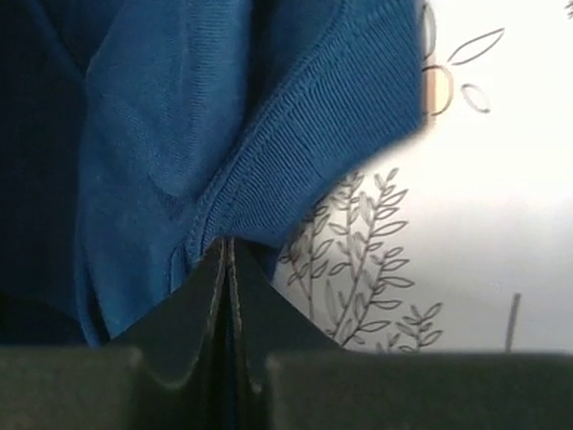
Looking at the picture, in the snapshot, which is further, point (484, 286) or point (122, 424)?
point (484, 286)

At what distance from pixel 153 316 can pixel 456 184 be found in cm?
6.0

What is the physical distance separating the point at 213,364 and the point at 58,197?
0.115 meters

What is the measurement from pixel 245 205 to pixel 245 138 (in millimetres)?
15

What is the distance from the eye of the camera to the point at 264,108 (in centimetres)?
12.0

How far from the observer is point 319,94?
0.384 feet

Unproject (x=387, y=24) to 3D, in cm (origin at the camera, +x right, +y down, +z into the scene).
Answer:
(1.9, -3.6, 11.0)

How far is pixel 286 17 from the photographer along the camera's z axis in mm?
122

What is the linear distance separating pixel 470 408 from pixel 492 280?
0.261 feet

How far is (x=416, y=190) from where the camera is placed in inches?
4.61

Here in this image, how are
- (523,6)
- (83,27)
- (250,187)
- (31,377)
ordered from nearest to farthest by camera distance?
(31,377), (523,6), (250,187), (83,27)

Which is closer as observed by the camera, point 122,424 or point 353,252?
point 122,424

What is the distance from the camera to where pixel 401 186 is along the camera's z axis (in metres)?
0.119

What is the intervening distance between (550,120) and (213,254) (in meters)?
0.073

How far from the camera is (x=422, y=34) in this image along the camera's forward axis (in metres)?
0.113

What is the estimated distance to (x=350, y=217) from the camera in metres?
0.129

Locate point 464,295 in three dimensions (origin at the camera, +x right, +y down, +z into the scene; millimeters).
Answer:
(33, 15, 113)

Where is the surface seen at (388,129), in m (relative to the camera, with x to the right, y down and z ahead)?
(0.020, -0.017, 0.116)

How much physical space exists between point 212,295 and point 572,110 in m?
0.068

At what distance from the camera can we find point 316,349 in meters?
0.084

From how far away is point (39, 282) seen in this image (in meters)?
0.178

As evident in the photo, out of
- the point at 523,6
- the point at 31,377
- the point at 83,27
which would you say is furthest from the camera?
the point at 83,27

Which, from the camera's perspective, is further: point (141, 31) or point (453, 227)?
point (141, 31)
